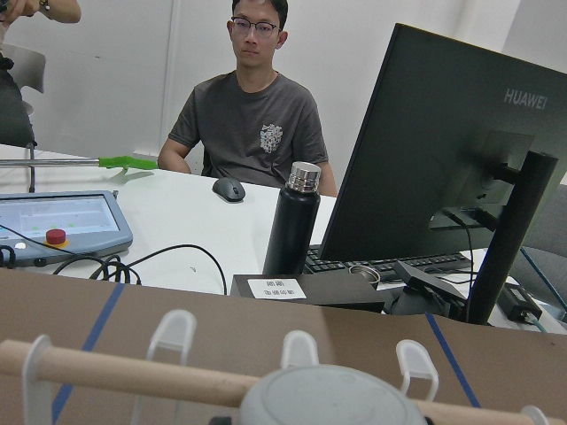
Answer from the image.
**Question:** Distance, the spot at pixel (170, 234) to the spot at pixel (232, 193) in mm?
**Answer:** I get 252 millimetres.

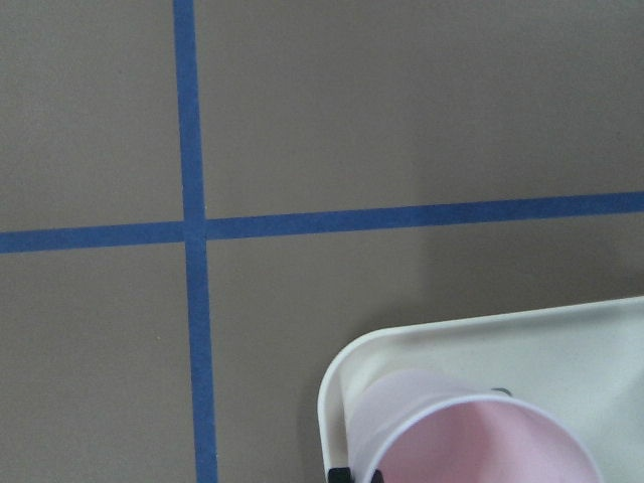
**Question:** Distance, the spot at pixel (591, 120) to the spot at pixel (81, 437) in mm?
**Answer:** I get 283 millimetres.

